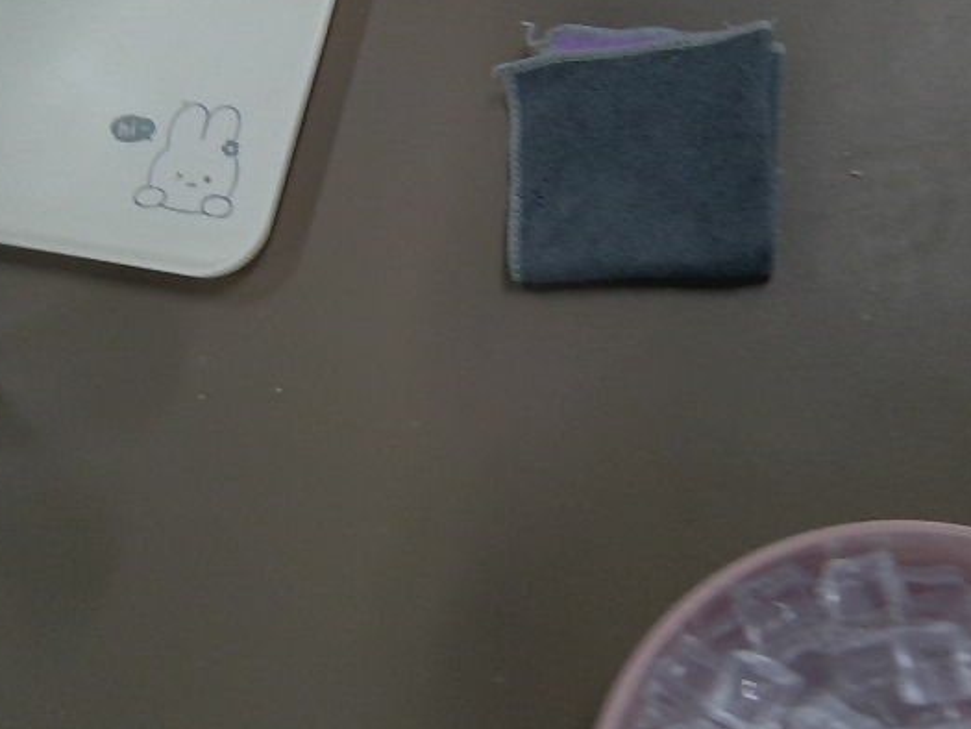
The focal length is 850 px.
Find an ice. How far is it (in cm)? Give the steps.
Position in the image: (860, 591)
Edge pixels: (819, 599), (903, 584)
Apparent span = sqrt((903 - 819)^2 + (599 - 584)^2) = 85 px
Actual span: about 2.8 cm
Distance from the camera = focal length * actual span / apparent span = 850 * 2.8 / 85 = 28.0 cm
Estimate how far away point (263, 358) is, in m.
0.433
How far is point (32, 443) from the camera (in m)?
0.450
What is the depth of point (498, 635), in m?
0.386
